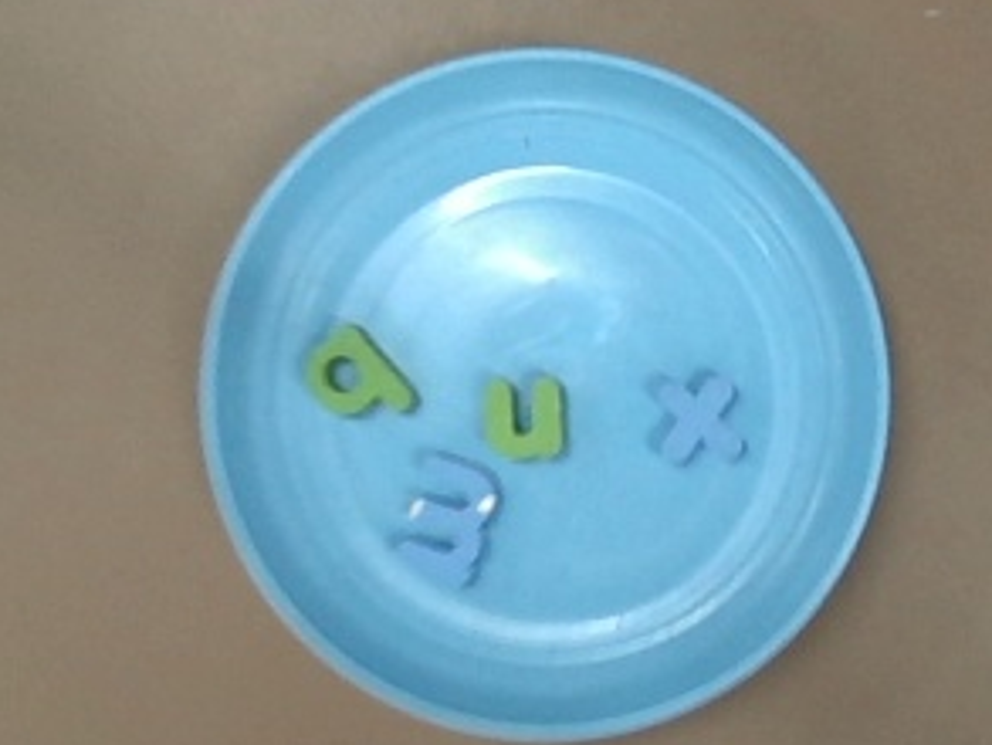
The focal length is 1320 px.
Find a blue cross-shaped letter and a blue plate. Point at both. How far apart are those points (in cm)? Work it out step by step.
Blue cross-shaped letter: at (695, 404), depth ≈ 39.1 cm
Blue plate: at (543, 353), depth ≈ 40.0 cm
Difference across the image ≈ 4.8 cm
Depth difference = 40.0 - 39.1 = 0.9 cm
Distance = √(difference across the image² + depth difference²) = √(4.8² + 0.9²) = 4.9 cm
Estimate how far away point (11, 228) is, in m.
0.423
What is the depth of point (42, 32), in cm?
41.8
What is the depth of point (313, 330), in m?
0.405
